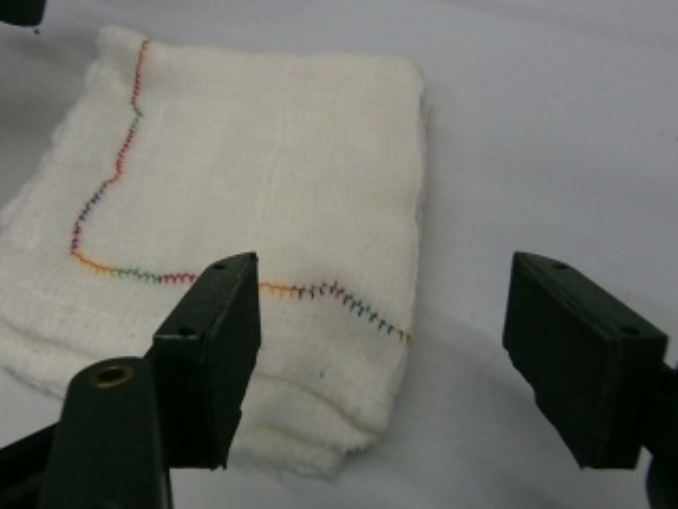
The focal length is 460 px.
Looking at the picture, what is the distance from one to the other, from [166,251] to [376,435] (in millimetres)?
88

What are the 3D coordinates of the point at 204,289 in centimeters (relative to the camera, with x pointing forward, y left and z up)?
(8.0, 2.3, -0.6)

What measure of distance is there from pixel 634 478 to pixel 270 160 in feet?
0.448

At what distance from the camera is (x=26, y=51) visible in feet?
0.774

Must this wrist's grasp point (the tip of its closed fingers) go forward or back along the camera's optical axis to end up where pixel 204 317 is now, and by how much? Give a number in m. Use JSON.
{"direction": "back", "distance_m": 0.042}

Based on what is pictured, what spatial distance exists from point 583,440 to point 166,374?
0.064m

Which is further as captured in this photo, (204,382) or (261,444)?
(261,444)

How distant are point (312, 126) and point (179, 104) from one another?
0.193ft

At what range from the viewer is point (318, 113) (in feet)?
0.550

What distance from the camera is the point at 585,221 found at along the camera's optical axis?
140 mm

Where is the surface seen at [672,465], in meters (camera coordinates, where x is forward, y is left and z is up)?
(0.061, -0.045, -0.028)

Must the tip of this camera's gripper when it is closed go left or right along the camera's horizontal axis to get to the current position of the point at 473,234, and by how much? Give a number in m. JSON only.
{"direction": "right", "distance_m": 0.032}

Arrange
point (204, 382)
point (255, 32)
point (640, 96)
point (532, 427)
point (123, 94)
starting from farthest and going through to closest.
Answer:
point (255, 32), point (123, 94), point (640, 96), point (532, 427), point (204, 382)

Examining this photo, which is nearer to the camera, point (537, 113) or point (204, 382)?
point (204, 382)

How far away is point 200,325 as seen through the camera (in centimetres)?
6.8

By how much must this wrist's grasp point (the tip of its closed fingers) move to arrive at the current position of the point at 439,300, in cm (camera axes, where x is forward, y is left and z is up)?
(2.1, -1.9, -0.7)

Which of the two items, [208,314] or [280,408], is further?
[280,408]

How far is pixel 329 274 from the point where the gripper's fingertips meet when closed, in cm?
2.4

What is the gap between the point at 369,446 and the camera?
0.115 m

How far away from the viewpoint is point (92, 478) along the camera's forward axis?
0.155 ft

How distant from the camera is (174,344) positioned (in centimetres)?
6.4

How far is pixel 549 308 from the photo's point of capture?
78mm

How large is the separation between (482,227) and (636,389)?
0.084 metres

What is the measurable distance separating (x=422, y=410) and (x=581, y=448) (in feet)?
0.165

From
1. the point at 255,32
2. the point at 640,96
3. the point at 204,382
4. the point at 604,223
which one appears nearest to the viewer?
the point at 204,382

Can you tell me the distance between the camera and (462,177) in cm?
15.5

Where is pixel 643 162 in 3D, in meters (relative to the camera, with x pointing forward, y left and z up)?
(0.148, -0.099, 0.030)
